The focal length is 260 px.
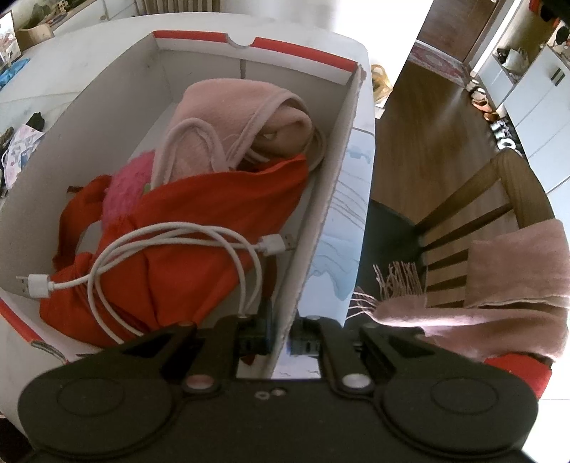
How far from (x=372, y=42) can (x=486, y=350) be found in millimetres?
1231

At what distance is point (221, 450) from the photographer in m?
0.04

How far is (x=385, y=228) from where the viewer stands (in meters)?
0.61

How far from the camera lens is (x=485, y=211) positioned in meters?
1.19

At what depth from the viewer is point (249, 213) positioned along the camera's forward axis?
15.8 centimetres

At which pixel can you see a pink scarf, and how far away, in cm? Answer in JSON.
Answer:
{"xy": [499, 285], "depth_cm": 32.1}

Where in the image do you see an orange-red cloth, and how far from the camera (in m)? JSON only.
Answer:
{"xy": [218, 199], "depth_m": 0.144}

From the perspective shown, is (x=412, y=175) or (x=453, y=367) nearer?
(x=453, y=367)

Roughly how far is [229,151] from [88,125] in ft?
0.44

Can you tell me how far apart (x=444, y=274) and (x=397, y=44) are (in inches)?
40.30

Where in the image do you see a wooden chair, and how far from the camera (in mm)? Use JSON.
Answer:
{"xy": [499, 214], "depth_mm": 384}

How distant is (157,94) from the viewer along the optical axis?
238 mm

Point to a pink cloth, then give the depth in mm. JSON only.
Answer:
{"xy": [246, 118], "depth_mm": 158}

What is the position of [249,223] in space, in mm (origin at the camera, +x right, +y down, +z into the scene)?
(-19, -13, 161)

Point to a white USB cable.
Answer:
(171, 239)

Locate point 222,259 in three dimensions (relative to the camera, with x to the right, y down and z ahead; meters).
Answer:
(-0.033, 0.008, 0.149)

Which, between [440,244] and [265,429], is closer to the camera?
[265,429]

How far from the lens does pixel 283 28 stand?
37.6cm

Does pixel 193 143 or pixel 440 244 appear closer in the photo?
pixel 193 143

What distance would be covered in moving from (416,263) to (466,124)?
1.63m

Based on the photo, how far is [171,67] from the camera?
22.2cm

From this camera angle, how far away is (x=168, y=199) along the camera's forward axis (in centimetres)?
13.2
